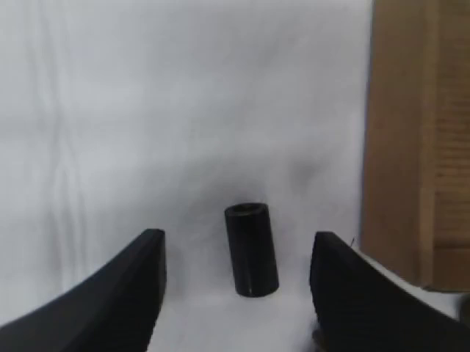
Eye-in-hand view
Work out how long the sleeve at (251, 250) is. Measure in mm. 38
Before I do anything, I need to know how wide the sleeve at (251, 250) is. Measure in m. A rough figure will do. 0.02
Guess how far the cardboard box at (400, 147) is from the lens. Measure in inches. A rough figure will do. 5
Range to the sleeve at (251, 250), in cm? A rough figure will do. 15
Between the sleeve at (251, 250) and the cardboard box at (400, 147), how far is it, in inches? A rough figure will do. 3
